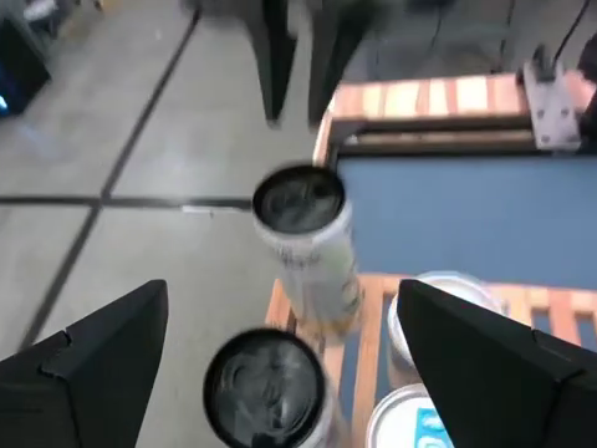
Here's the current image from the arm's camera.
**If the robot collected items in top-down order as shown in the photo, which of the black-topped can at (x=271, y=408) or the white can at (x=301, y=205) would be collected earlier?**
the white can

**If the picture were mirrored top-to-bottom, would the black-topped can at (x=271, y=408) then sit nearer the bottom edge than the white can at (x=301, y=205)?**
no

